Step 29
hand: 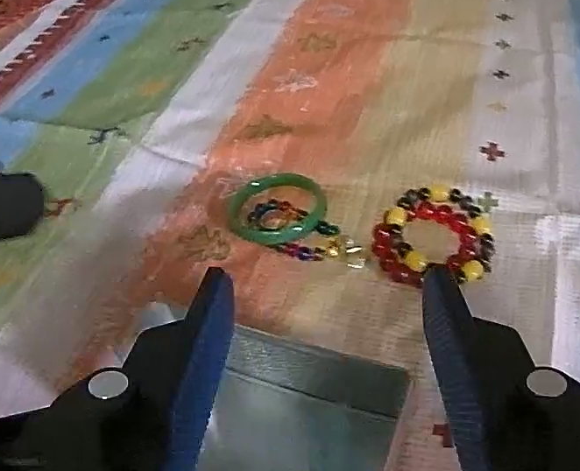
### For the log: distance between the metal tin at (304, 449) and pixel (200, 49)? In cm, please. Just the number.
43.7

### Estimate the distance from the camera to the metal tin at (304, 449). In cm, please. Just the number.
28.4

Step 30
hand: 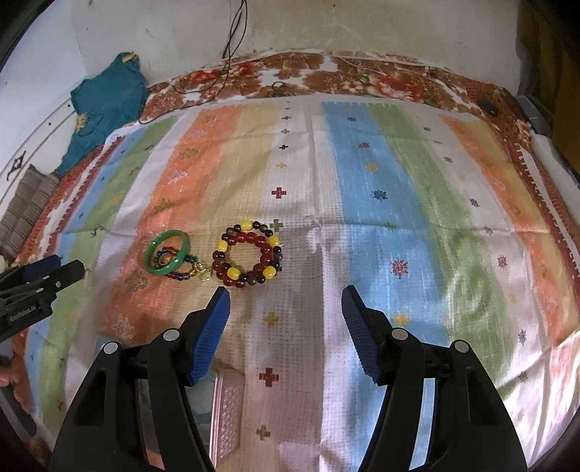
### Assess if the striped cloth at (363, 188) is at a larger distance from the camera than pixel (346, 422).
yes

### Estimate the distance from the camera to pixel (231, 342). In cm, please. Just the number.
20.5

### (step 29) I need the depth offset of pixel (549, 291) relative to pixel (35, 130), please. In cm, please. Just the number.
-17.9

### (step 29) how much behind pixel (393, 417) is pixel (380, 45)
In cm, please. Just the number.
24.9

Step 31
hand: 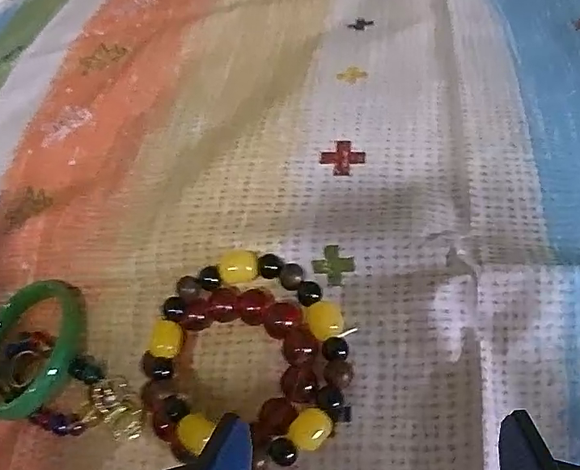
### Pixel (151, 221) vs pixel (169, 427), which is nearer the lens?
pixel (169, 427)

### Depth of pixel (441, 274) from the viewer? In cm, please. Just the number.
17.7

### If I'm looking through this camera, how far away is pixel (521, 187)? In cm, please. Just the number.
19.3

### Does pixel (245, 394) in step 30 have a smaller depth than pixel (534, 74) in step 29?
yes

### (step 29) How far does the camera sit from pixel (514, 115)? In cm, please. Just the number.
43.4

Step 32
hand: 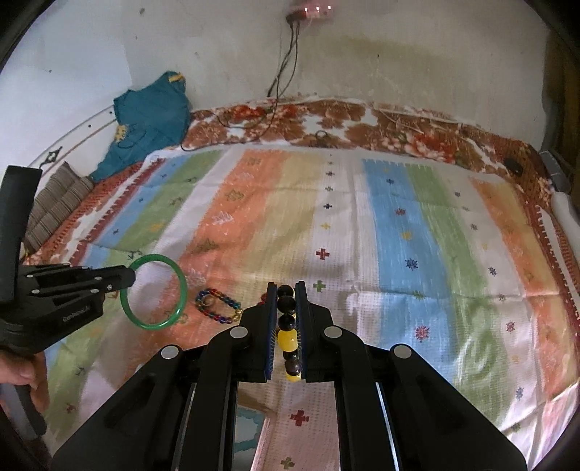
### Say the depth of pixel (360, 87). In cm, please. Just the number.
68.8

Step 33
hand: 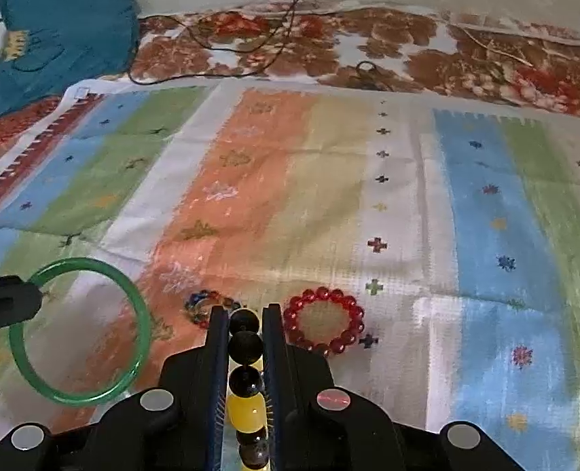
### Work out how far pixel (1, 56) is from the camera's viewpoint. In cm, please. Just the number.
80.2

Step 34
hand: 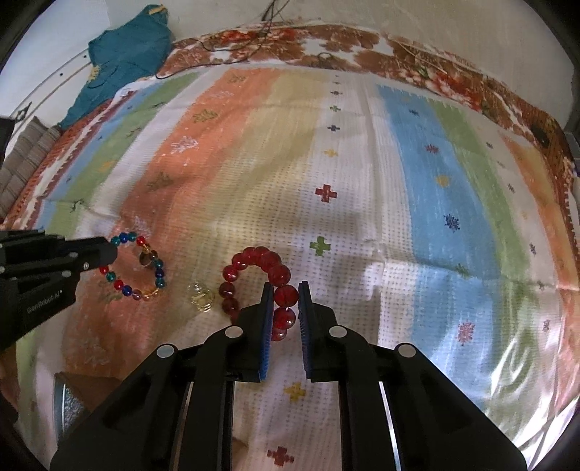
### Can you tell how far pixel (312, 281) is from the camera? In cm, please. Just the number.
16.8

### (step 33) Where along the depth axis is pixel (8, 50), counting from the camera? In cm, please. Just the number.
80.3

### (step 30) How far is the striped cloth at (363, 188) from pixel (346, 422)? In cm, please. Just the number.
28.9

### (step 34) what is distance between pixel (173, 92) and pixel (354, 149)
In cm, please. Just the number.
39.2

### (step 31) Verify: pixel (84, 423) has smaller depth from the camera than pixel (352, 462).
no

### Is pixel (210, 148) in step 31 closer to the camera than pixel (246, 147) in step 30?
yes

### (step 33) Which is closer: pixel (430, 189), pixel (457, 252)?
pixel (457, 252)

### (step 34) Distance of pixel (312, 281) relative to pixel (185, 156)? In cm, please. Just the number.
21.5

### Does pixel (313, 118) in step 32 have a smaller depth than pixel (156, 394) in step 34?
no

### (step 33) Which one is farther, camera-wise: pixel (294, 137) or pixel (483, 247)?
pixel (294, 137)

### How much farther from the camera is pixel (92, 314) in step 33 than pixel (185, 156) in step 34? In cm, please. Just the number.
12.5

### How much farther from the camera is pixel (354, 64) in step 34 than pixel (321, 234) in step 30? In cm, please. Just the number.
14.5

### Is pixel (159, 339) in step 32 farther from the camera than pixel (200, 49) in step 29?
no

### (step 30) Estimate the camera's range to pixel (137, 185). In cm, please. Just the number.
36.0

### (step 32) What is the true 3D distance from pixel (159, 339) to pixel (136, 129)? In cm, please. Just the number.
85.0

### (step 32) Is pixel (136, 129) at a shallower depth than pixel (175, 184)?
no

